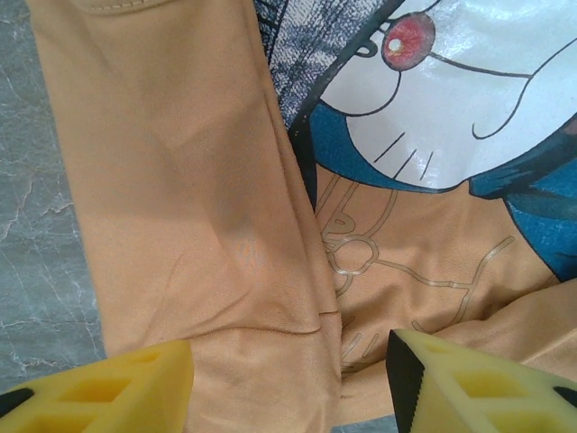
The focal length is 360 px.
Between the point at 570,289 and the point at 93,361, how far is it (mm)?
198 mm
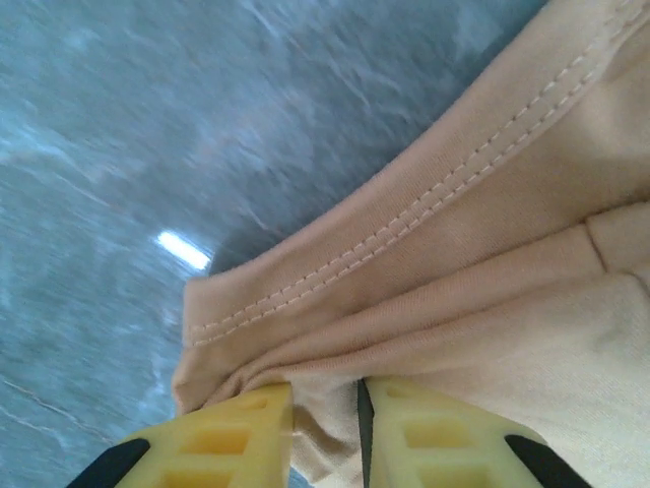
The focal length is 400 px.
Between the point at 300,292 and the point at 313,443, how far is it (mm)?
40 mm
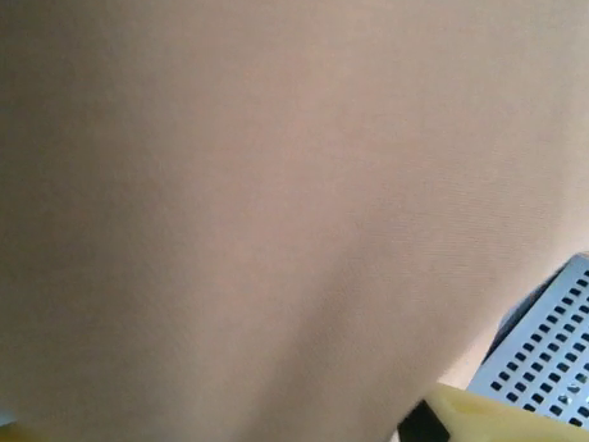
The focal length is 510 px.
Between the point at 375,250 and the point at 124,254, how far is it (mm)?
42 mm
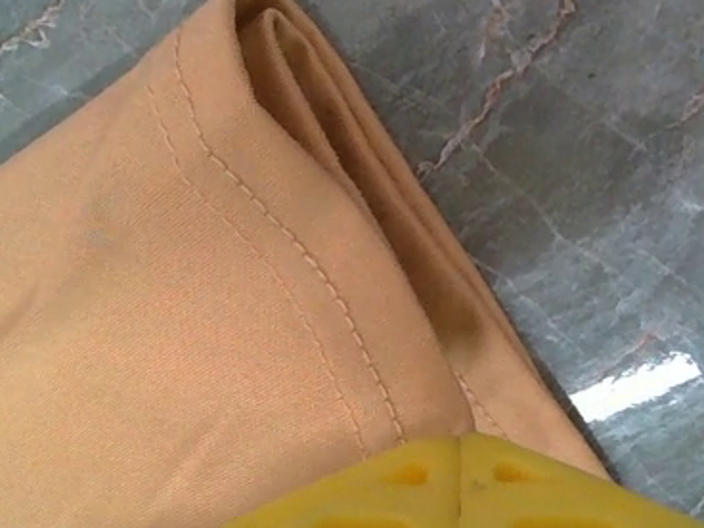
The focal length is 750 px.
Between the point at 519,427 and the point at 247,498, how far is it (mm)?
51 mm
